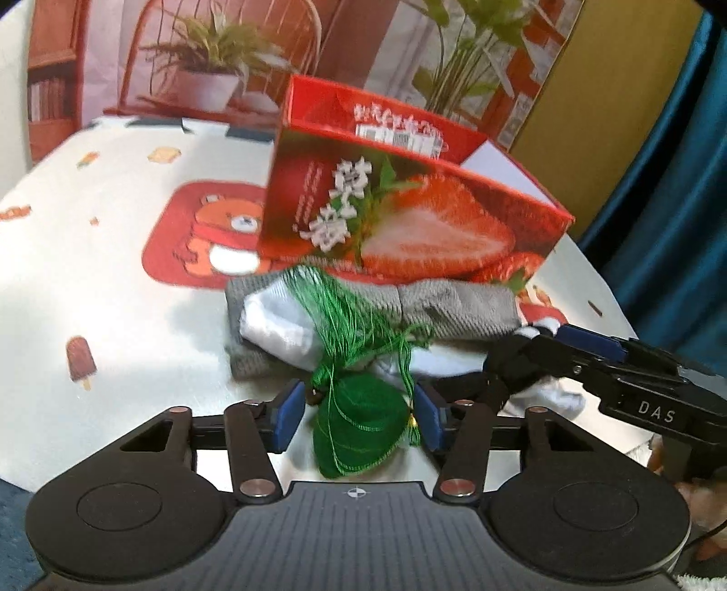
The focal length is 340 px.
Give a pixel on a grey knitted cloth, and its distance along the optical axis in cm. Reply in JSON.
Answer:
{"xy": [459, 309], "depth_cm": 27.0}

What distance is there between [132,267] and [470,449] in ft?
0.88

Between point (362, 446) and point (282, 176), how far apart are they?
18.8cm

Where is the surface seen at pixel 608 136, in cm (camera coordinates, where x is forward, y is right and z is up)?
(58.9, 61.8, 41.2)

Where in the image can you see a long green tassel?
(346, 314)

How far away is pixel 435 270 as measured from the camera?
32.0cm

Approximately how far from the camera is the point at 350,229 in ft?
0.90

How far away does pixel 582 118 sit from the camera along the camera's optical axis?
0.59 m

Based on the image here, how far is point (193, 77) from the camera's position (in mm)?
502

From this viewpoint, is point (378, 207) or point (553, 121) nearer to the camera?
point (378, 207)

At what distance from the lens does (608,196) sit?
2.100 feet

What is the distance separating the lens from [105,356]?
17.3 centimetres

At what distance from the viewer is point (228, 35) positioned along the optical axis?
17.89 inches

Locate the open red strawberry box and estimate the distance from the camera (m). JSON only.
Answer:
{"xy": [409, 218], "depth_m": 0.272}

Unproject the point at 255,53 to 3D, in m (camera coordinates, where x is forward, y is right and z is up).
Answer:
(0.497, -0.200, 0.478)

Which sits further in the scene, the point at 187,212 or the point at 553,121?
the point at 553,121

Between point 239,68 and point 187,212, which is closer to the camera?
point 187,212

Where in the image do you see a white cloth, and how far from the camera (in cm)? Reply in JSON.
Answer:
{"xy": [277, 323], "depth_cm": 18.0}

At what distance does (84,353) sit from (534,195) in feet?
1.47

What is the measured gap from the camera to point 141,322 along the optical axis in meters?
0.20

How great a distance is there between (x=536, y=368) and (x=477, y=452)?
0.508 ft

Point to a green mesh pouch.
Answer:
(361, 430)

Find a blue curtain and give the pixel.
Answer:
[673,205]
